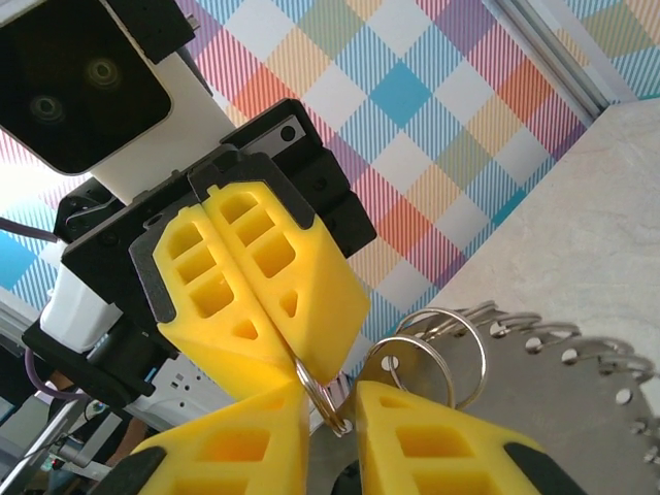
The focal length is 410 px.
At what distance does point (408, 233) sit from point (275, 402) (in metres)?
0.747

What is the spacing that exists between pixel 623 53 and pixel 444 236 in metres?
0.414

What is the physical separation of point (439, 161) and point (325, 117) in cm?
23.6

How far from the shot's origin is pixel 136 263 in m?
0.119

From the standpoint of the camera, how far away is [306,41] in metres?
0.706

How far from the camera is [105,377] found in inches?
16.20

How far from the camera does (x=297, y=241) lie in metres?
0.105

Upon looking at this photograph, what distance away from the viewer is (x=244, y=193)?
0.398 ft

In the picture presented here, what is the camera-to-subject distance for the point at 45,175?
700 mm

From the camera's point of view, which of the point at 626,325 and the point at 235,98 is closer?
the point at 626,325

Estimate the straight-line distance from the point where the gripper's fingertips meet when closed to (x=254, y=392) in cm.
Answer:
2.1

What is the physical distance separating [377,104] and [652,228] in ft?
1.515

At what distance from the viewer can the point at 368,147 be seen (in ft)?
2.487

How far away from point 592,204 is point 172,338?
664 mm

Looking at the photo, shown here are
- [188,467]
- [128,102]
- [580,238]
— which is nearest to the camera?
[188,467]

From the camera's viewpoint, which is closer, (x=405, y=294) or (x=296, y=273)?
(x=296, y=273)

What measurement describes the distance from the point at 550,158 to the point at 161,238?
87.2 cm

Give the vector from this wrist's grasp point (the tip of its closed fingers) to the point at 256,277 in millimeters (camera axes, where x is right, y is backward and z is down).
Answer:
(-19, -10, -28)

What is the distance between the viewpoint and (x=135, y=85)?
0.118 metres

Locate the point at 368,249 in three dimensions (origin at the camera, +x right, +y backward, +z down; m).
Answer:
(0.086, -0.800, 0.000)

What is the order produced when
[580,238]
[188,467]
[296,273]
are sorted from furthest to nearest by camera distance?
[580,238] → [296,273] → [188,467]

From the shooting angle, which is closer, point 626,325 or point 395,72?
point 626,325

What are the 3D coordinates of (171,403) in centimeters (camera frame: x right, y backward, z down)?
(-16.9, -44.4, 17.1)

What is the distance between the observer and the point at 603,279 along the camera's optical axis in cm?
49.2

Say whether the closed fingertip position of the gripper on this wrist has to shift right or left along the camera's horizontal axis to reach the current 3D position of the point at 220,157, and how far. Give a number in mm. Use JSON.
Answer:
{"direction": "left", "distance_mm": 37}

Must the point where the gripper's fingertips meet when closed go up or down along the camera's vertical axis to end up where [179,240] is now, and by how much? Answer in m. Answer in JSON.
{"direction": "up", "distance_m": 0.037}

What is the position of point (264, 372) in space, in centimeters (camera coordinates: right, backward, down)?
(-1.4, -9.3, 2.8)
